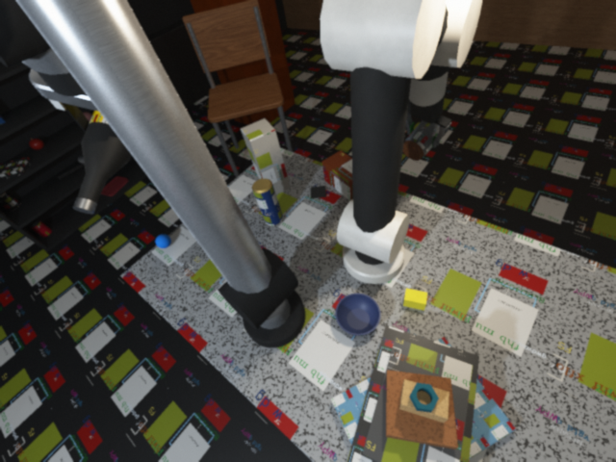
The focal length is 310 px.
Measured from the camera, the block located at (x=415, y=299) is 25 inches away.
The additional distance from the camera to the spot at (x=592, y=233), beyond the box located at (x=266, y=154), is 23 inches.
A string stretched from the bowl located at (x=358, y=314) to the spot at (x=341, y=393) would measure 6 inches.
